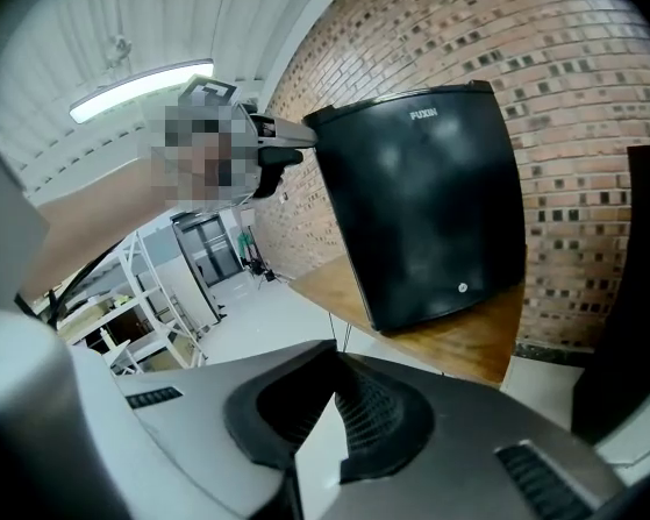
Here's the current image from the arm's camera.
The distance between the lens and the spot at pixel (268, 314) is 247 centimetres.
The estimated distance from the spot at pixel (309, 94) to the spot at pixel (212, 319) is 336 centimetres.
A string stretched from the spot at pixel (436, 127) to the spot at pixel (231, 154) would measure 32 centimetres.
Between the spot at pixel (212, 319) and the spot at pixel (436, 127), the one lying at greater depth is the spot at pixel (212, 319).
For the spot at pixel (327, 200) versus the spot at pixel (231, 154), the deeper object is the spot at pixel (327, 200).
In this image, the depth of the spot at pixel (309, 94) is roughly 107 centimetres.
